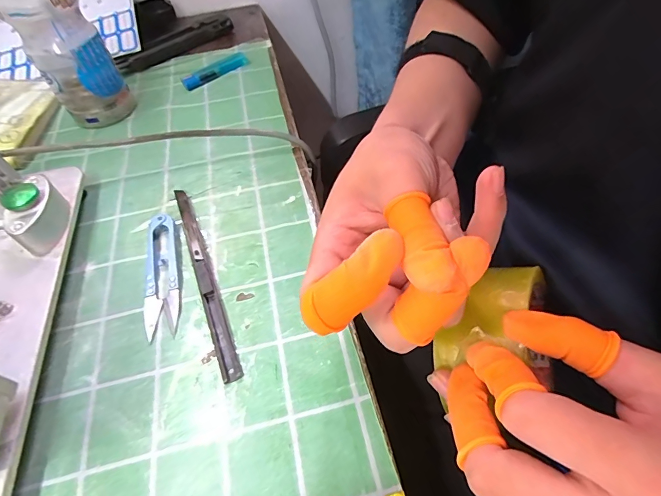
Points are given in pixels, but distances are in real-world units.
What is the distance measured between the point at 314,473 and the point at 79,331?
184 millimetres

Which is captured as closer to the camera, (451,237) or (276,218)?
(451,237)

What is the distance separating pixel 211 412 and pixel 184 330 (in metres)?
0.060

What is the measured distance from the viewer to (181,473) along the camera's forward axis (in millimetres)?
218

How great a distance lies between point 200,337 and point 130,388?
49 millimetres

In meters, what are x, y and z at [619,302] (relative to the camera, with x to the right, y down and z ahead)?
(0.159, 0.030, 0.211)

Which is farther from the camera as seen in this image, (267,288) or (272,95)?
(272,95)

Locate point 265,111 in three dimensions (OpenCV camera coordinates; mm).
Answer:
(-66, -139, 411)

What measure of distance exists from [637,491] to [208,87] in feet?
1.544

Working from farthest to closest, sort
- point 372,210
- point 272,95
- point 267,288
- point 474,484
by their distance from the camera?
1. point 272,95
2. point 267,288
3. point 372,210
4. point 474,484

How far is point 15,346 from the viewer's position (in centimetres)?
25.3

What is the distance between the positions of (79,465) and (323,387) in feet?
0.457

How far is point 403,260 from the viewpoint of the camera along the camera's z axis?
0.165m

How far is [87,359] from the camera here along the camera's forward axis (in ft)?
0.868

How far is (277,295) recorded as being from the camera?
278mm

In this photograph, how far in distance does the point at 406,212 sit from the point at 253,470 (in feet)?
0.522

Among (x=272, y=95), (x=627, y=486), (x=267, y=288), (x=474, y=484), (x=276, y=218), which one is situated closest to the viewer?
(x=627, y=486)

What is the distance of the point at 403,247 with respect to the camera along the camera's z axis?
0.541 ft

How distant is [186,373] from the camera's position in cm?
25.1

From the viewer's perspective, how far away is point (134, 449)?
229 mm

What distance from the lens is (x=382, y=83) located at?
0.580m

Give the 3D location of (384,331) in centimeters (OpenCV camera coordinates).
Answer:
(2.5, 3.8, 17.9)

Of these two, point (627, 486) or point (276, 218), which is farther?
point (276, 218)
